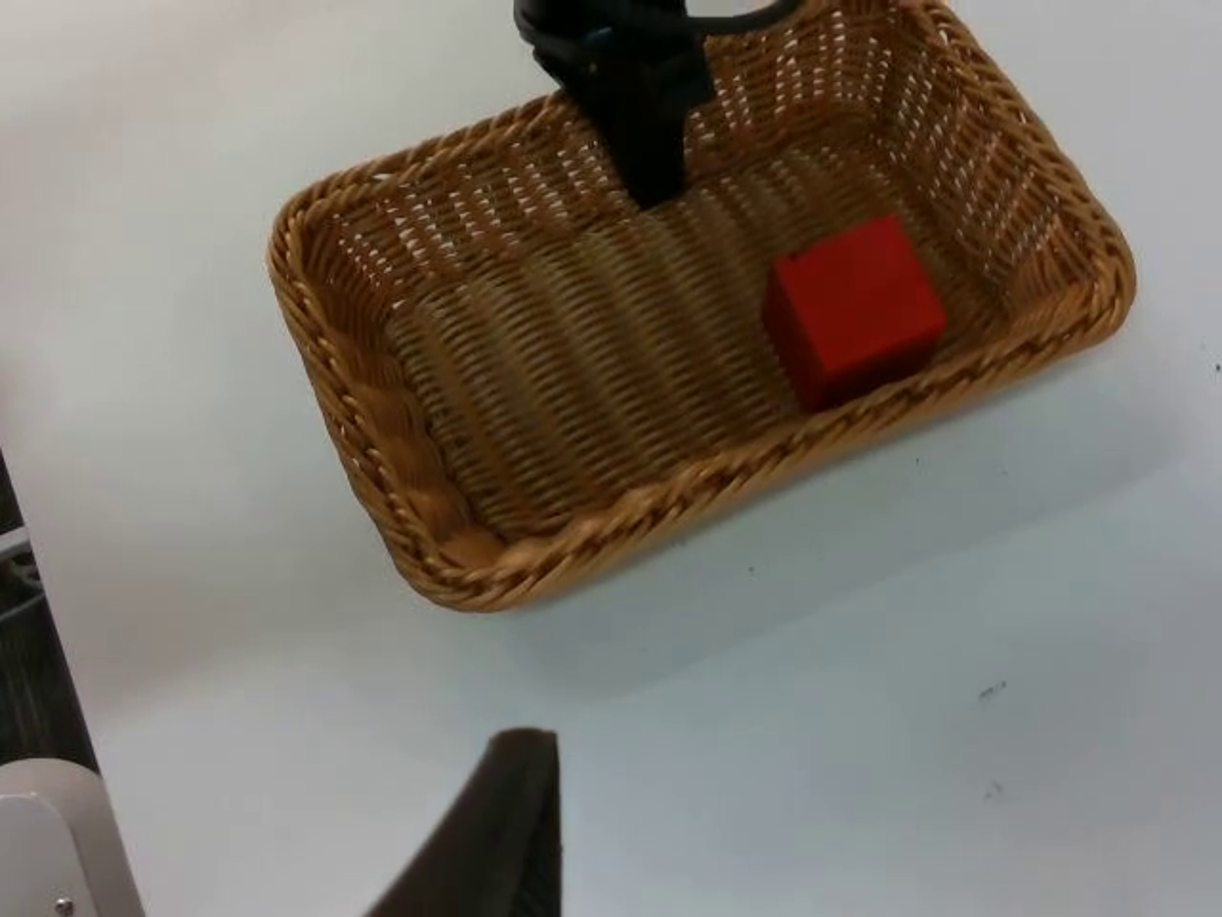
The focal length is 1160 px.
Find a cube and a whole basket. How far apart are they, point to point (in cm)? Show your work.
Cube: pixel (854, 304), depth ≈ 43.1 cm
Whole basket: pixel (480, 556), depth ≈ 42.7 cm
Difference across the image ≈ 16.7 cm
Depth difference = 43.1 - 42.7 = 0.4 cm
Distance = sqrt(difference across the image^2 + depth difference^2) = sqrt(16.7^2 + 0.4^2) = 16.7 cm
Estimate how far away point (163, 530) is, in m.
0.47
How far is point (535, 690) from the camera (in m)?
0.44
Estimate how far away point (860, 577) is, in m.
0.46
